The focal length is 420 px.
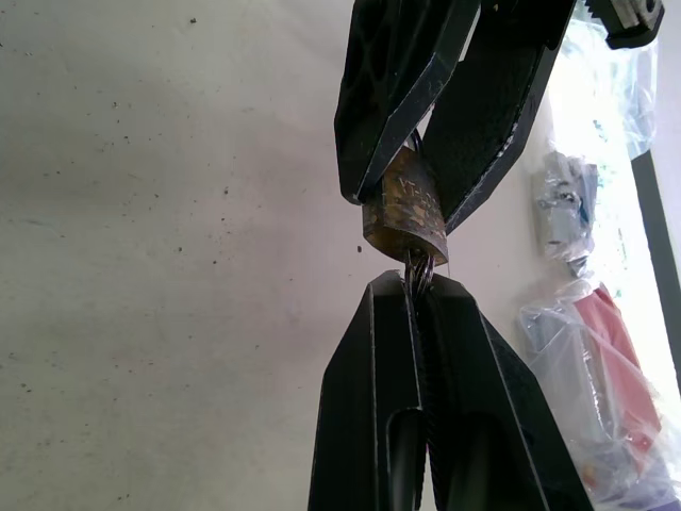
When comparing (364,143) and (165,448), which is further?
(165,448)

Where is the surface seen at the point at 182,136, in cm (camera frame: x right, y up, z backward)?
(-5.6, 4.4, -15.3)

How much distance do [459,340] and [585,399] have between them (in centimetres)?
24.1

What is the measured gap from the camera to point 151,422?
0.423ft

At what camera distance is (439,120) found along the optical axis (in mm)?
112

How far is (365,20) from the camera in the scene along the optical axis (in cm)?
8.5

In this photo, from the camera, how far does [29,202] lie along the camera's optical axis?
116 mm

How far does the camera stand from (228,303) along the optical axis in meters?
0.155

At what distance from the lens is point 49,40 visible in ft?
0.423

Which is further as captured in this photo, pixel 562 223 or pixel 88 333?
pixel 562 223

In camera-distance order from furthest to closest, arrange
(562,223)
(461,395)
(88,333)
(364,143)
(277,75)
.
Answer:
(562,223) → (277,75) → (88,333) → (364,143) → (461,395)

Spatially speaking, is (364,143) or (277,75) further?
(277,75)

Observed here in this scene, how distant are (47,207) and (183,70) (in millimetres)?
72

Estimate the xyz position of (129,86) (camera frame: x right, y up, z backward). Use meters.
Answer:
(-0.072, 0.059, -0.144)

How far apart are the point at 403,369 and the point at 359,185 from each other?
0.041 metres

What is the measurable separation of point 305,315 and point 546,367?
181 mm

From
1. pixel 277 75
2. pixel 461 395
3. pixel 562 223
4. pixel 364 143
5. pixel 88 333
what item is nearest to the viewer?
pixel 461 395

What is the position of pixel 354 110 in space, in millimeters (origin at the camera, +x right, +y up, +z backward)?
(4, 32, -90)

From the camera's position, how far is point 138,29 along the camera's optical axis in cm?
14.8

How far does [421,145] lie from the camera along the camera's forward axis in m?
0.109

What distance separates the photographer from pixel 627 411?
274mm

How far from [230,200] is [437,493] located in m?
0.126

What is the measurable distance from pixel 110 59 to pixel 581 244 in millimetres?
344
